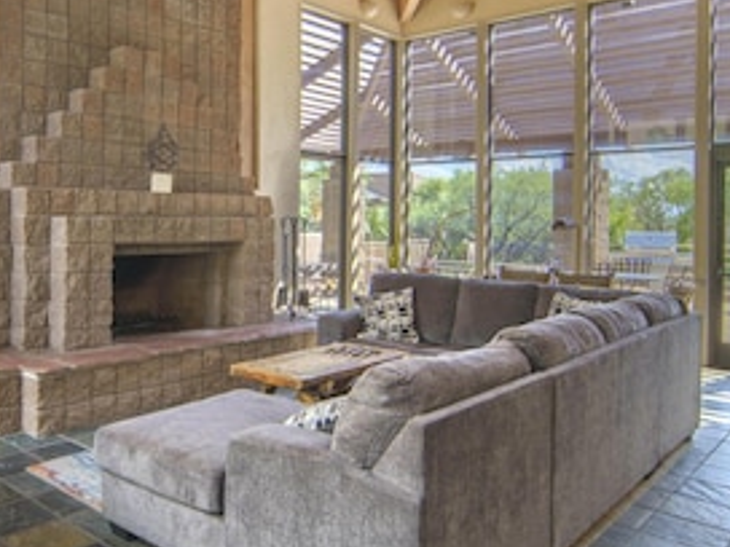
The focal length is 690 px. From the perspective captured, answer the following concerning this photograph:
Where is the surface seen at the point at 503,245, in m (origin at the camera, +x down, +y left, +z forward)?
(-0.35, -1.43, 8.35)

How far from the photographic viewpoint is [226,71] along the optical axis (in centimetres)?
654

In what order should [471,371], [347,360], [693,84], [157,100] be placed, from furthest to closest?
[693,84], [157,100], [347,360], [471,371]

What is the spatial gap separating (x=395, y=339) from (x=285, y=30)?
3.49 meters

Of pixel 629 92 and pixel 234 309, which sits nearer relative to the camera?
pixel 234 309

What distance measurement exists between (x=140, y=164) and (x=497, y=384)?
369 cm

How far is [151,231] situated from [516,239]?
4.49 meters

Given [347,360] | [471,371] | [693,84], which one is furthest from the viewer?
[693,84]

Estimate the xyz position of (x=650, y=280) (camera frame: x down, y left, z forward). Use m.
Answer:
(0.03, -2.61, 7.55)

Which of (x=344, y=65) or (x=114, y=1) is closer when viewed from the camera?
(x=114, y=1)

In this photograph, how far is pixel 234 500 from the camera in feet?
7.95

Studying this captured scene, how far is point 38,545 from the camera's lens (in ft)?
8.85

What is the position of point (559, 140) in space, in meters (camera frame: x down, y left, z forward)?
(-1.44, -1.94, 7.98)

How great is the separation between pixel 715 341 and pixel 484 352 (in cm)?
549

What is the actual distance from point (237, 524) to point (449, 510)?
2.43 ft

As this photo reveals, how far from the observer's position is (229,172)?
6178mm

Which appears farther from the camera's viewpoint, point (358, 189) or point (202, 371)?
point (358, 189)

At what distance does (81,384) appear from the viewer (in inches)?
167

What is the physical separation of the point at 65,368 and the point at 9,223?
1.21m

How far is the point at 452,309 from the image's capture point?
235 inches

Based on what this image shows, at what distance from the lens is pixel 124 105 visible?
5.14 m

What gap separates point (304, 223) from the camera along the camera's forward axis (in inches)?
301

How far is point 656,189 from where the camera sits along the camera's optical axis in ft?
25.0
